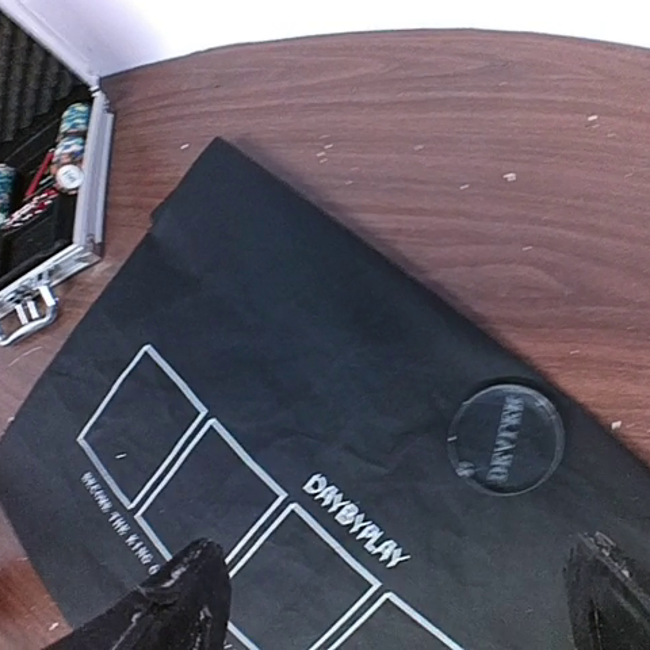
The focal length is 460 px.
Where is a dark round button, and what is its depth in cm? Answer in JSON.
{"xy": [505, 436], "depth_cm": 23.7}
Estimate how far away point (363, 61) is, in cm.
34.9
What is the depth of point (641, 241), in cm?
26.0
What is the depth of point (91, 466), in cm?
28.2
